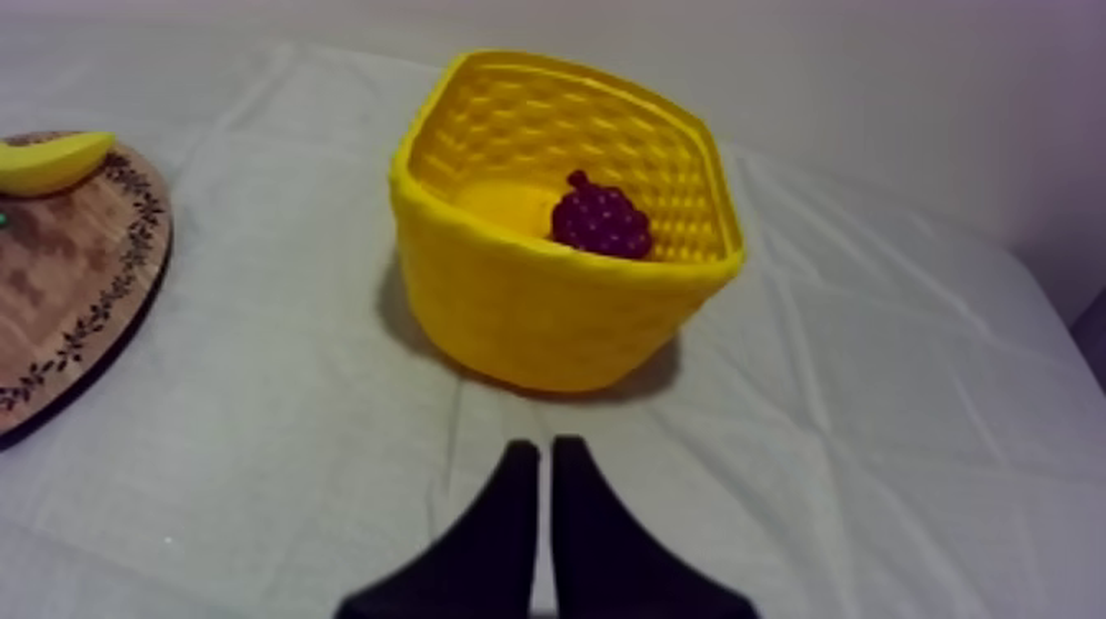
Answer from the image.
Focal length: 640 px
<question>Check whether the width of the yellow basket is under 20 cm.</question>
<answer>Yep</answer>
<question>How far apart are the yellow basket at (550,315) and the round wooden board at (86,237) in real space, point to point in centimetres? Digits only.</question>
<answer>30.4</answer>
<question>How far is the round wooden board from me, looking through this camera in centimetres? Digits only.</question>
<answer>31.9</answer>
